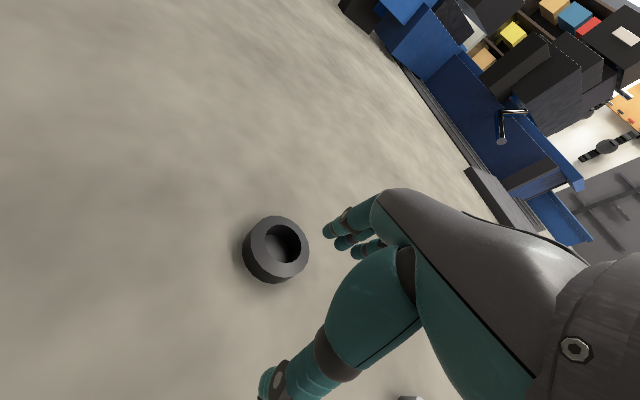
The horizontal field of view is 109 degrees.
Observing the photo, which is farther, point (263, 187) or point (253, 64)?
point (253, 64)

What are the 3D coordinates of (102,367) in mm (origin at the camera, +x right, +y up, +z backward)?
(-177, -136, -186)

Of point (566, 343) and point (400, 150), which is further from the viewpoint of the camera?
point (400, 150)

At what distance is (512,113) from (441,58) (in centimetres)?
80.7

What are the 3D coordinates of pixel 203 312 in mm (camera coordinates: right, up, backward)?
(-125, -121, -246)

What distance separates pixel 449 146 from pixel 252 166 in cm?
151.9

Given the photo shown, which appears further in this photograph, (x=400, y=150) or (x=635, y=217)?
(x=635, y=217)

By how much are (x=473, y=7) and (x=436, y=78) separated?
0.532m

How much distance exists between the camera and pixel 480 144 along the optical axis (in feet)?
6.181

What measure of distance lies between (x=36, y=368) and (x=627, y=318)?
306 mm

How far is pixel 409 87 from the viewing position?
1.797 meters

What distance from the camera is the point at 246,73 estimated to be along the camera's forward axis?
1.754ft

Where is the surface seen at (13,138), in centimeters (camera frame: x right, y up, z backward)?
(-30.4, 6.1, -22.7)

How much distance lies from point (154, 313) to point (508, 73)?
2159 mm

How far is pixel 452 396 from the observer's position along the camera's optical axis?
394mm

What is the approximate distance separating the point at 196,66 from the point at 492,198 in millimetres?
1450

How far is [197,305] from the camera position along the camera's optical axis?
246 millimetres

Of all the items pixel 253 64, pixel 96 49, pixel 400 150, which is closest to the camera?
pixel 96 49

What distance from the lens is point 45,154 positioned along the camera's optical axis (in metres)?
0.236

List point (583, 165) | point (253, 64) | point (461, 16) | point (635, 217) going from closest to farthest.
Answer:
point (253, 64) < point (461, 16) < point (635, 217) < point (583, 165)

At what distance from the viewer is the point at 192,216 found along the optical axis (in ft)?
0.956

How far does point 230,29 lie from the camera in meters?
0.597

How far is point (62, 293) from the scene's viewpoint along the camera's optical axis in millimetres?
194
